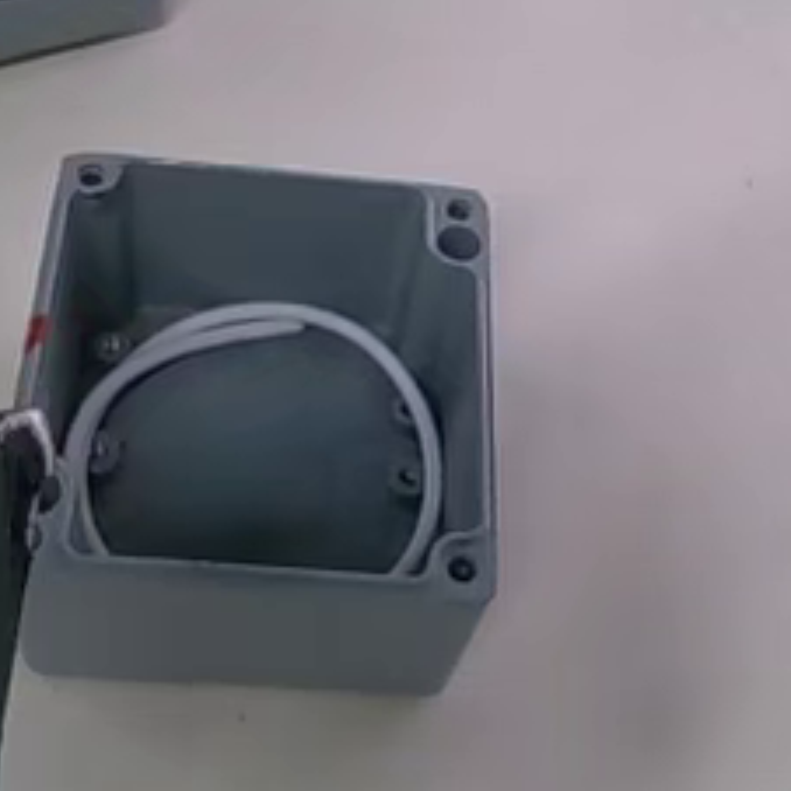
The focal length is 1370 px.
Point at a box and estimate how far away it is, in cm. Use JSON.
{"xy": [260, 421], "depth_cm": 20.6}
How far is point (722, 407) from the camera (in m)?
0.254
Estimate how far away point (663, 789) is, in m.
0.215
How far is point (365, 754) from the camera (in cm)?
21.5
